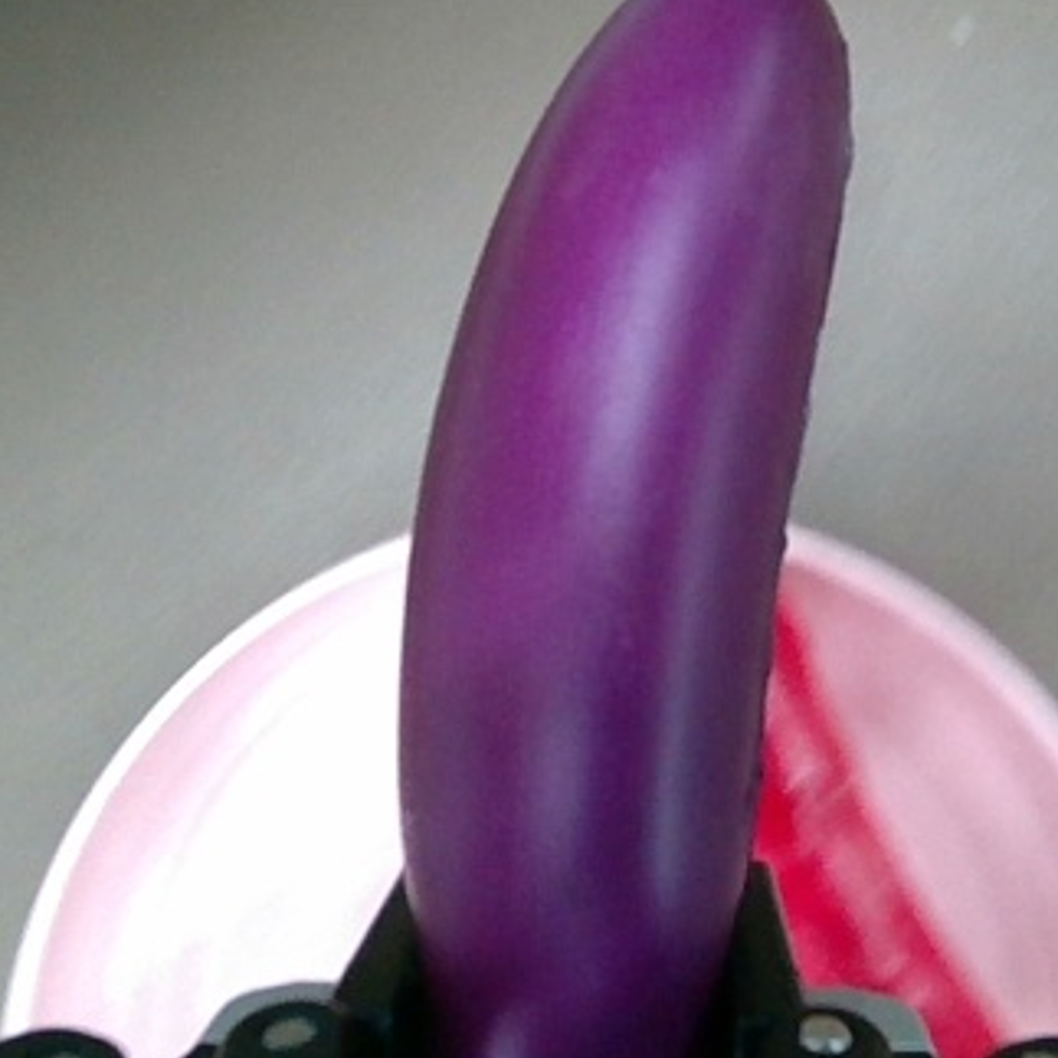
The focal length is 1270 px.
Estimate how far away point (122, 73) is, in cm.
24.0
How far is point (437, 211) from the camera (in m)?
0.240
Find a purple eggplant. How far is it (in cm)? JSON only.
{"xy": [623, 411], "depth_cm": 9.9}
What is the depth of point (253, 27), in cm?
24.1
